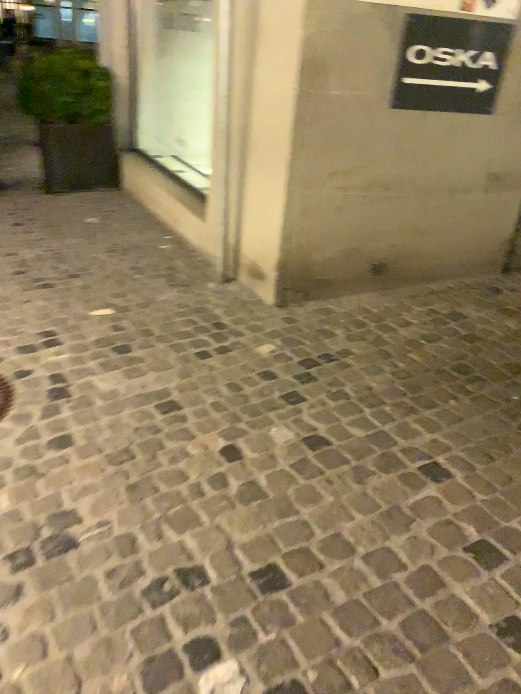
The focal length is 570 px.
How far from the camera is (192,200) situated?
442cm

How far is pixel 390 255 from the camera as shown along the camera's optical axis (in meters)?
3.17

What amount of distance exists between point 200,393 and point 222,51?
201 centimetres

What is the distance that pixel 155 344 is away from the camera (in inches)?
105

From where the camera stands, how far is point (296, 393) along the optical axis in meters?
2.28

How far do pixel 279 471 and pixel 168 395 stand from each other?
2.02ft

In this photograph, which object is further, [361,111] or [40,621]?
[361,111]

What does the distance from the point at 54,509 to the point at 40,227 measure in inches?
127

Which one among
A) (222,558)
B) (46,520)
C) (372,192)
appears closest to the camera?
(222,558)

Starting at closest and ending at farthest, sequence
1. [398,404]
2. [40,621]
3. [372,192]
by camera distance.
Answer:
[40,621] < [398,404] < [372,192]

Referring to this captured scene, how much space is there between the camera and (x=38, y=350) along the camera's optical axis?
103 inches

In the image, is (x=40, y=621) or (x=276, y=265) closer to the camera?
(x=40, y=621)

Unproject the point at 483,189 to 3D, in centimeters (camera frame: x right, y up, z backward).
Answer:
(122, 82, -313)

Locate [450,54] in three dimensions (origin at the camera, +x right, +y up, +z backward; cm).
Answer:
(91, 135, -271)

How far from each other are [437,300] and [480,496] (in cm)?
153

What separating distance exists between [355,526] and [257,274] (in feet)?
5.91

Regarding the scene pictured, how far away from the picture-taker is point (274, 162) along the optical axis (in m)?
2.87

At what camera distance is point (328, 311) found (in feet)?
9.88

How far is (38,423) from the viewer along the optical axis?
82.4 inches

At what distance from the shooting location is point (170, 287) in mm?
3338

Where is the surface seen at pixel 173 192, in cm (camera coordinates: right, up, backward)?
(-70, 120, -467)

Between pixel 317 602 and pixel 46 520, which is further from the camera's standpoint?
pixel 46 520

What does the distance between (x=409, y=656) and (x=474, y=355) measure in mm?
1584
